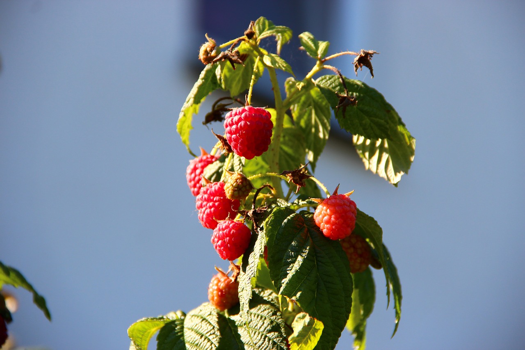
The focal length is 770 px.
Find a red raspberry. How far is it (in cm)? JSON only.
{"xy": [248, 131], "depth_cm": 25.7}
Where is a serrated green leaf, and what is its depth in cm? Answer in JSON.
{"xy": [373, 127], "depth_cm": 28.4}
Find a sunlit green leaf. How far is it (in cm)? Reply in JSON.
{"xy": [311, 119], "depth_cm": 32.0}
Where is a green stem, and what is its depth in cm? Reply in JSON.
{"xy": [277, 130], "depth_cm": 28.9}
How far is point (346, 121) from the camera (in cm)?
28.6
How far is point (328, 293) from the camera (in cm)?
25.7
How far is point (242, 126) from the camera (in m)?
0.26
